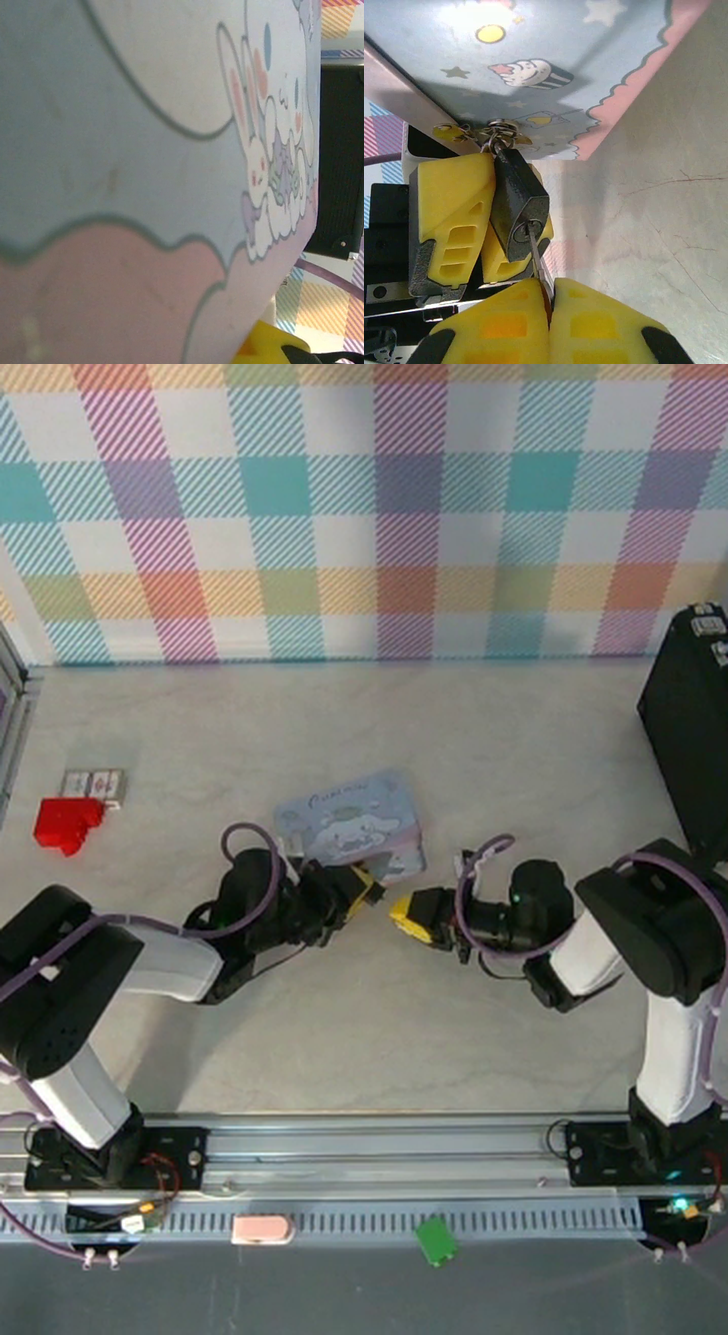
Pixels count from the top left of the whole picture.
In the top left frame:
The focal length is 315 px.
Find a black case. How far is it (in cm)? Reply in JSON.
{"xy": [346, 153], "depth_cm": 46.6}
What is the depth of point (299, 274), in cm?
65.0
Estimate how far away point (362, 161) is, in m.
0.458
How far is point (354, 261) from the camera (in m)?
0.621
